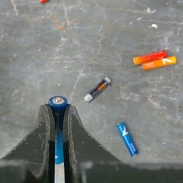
Q: Find out if the blue battery at x=56, y=101 is farther than 9cm from the camera
Format: JSON
A: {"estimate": true}
Q: Is the camera more than 20cm away from the spot at pixel x=14, y=105? Format: JSON
A: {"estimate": true}
Q: What's the depth to the spot at pixel x=77, y=145 in centimetres? Format: JSON
A: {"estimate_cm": 9.2}
Q: How far do you reckon the blue battery at x=56, y=101 is from the spot at pixel x=158, y=24 in centimetres? Format: JSON
A: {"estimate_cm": 27.6}
Q: Give the depth of the spot at pixel x=42, y=8 relative to the camera. Give it in centimetres. Format: JSON
A: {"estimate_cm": 40.7}
Q: Give the depth of the spot at pixel x=158, y=24 relative to the camera. Give it in centimetres. Format: JSON
A: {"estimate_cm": 37.5}
